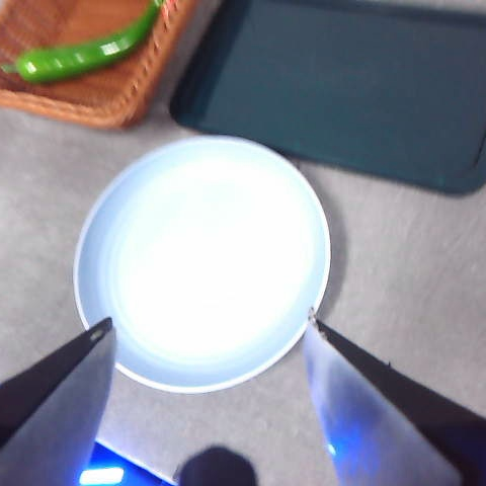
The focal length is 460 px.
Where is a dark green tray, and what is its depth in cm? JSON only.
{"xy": [354, 90], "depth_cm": 37.7}
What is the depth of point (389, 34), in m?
0.385
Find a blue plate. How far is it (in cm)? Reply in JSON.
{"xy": [203, 261], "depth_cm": 36.5}
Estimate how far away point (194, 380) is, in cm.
33.4
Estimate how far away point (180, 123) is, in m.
0.414
